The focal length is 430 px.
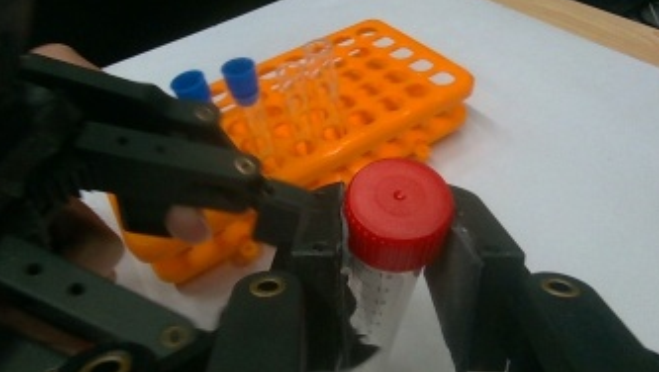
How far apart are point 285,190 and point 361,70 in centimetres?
20.5

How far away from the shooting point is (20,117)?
0.12 meters

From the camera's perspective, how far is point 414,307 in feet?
0.77

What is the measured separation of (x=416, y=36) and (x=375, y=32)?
0.09 m

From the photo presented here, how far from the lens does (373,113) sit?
0.28 meters

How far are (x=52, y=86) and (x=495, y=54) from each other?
1.200 feet

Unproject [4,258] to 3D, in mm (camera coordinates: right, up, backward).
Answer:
(-71, -16, -96)

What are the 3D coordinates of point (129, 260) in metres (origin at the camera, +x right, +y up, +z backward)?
(-0.131, -0.049, -0.285)

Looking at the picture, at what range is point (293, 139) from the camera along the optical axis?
268mm

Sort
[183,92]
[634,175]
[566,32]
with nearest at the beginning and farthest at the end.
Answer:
1. [183,92]
2. [634,175]
3. [566,32]

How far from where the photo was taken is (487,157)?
1.003 feet

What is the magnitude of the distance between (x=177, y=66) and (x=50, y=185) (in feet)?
1.16

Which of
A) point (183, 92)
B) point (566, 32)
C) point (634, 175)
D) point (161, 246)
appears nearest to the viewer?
point (183, 92)

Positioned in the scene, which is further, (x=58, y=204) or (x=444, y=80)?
(x=444, y=80)

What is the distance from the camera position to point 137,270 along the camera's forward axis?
27.9 cm

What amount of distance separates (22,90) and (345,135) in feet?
0.57

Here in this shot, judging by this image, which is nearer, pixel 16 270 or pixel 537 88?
pixel 16 270

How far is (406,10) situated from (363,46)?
0.17m

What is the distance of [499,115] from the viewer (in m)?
0.34

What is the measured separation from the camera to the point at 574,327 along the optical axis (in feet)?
0.19

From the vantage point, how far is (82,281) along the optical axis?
0.294 feet

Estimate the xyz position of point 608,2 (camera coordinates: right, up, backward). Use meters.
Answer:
(0.913, 0.599, -1.377)

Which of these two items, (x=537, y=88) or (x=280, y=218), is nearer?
(x=280, y=218)
